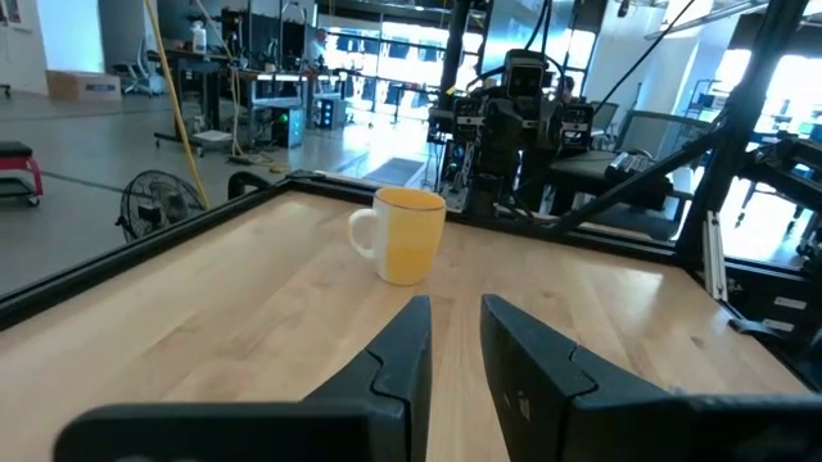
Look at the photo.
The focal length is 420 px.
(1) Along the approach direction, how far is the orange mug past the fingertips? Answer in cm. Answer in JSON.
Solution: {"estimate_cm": 34.4}
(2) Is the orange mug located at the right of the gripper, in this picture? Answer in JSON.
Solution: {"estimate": false}
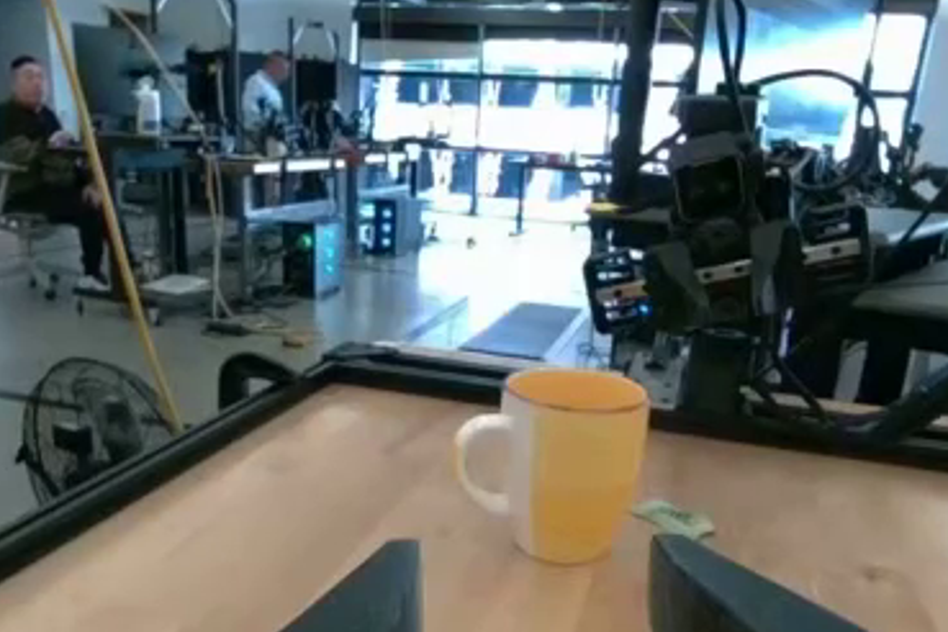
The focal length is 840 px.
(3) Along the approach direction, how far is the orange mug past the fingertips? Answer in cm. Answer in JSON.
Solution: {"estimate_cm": 33.5}
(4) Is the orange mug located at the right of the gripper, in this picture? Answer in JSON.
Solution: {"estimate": true}
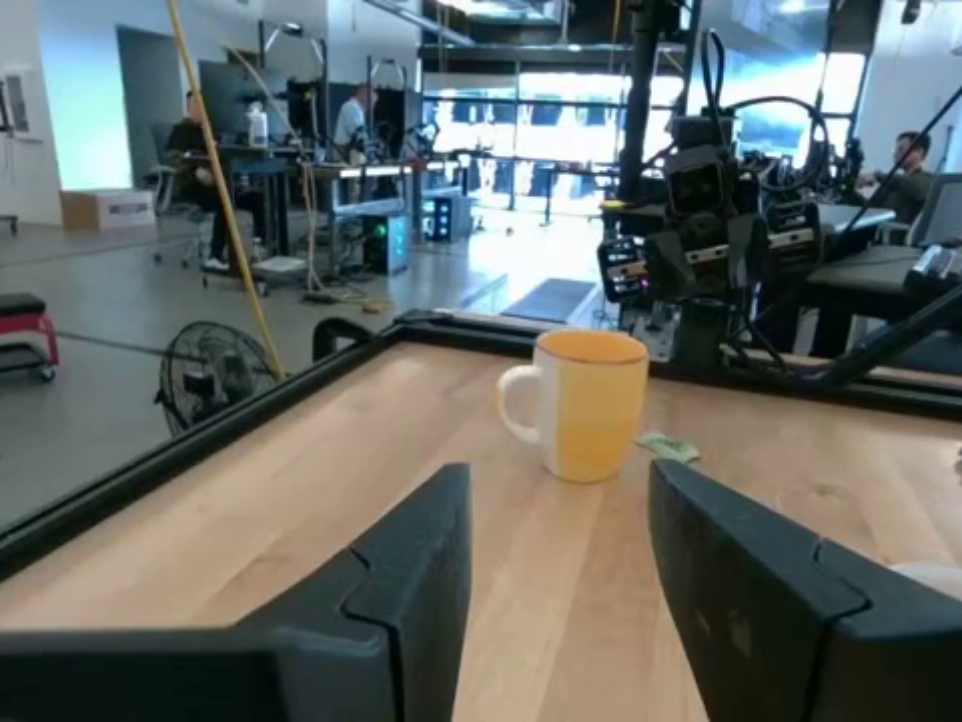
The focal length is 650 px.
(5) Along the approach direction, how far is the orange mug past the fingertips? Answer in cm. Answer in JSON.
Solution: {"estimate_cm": 33.6}
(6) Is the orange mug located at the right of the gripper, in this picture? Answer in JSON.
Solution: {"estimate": true}
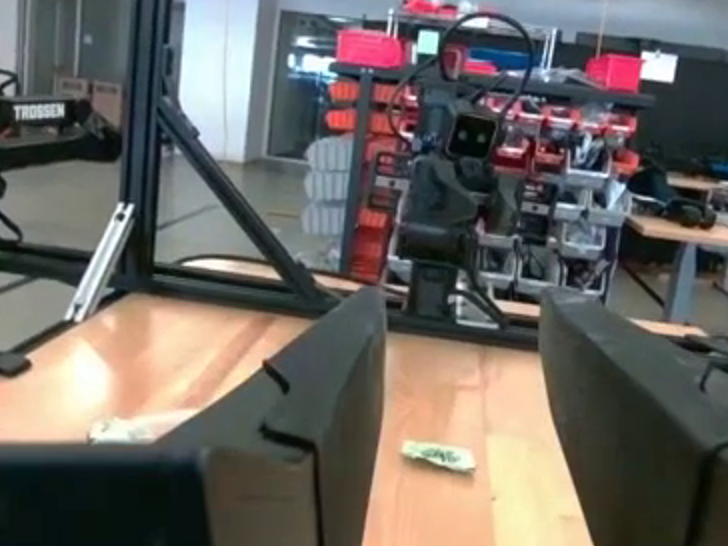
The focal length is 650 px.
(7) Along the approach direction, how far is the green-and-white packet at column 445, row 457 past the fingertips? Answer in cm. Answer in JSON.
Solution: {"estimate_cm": 29.9}
